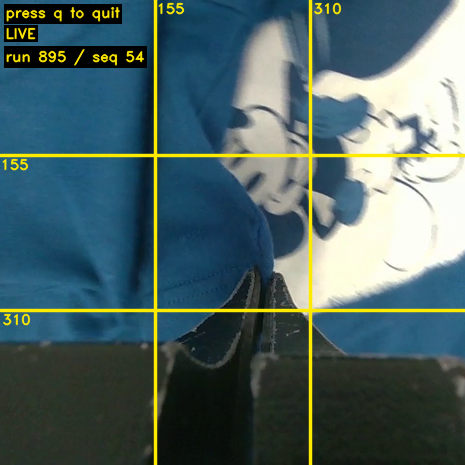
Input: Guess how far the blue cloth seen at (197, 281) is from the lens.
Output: about 7.0 in
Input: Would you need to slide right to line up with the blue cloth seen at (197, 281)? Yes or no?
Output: no
